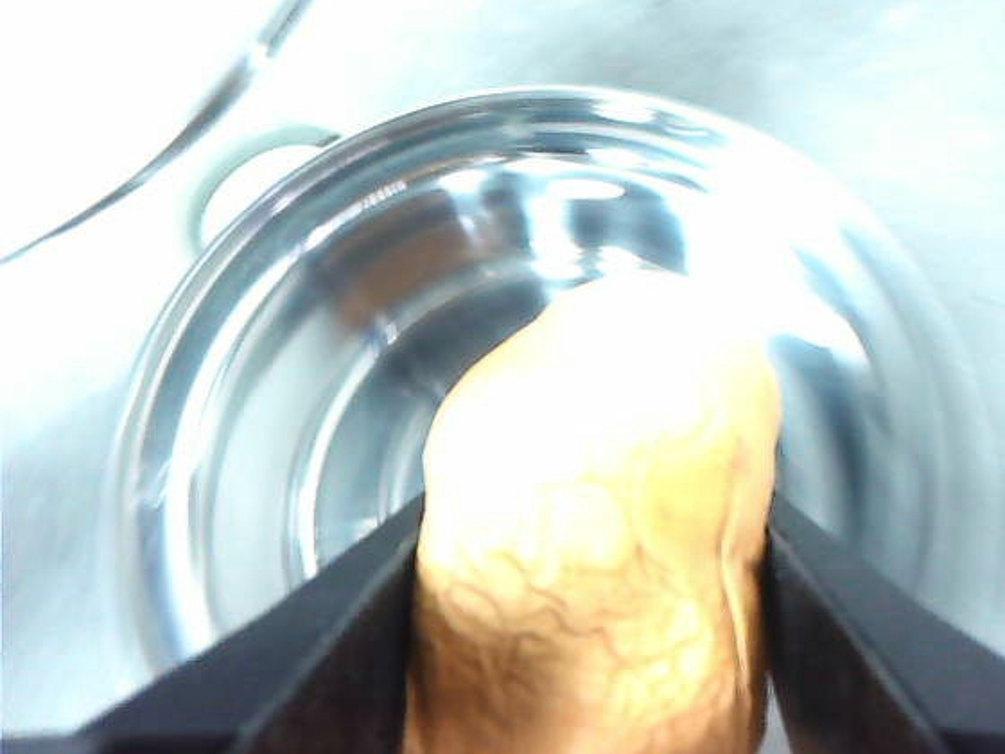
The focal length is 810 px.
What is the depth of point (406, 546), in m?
0.104
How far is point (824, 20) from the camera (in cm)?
44.1
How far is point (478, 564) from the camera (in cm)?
9.0
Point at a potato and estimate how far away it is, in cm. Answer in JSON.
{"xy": [600, 451], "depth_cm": 8.9}
